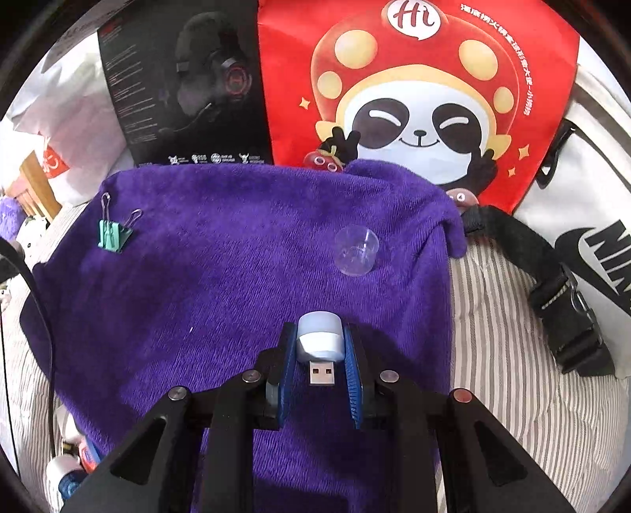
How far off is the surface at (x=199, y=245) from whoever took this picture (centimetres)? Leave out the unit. 16.6
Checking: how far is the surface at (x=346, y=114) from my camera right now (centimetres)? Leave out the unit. 14.2
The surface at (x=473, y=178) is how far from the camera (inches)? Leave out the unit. 6.1
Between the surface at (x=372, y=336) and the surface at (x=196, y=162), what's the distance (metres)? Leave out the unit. 0.244
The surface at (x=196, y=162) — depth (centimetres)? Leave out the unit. 22.3
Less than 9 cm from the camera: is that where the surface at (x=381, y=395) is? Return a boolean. true
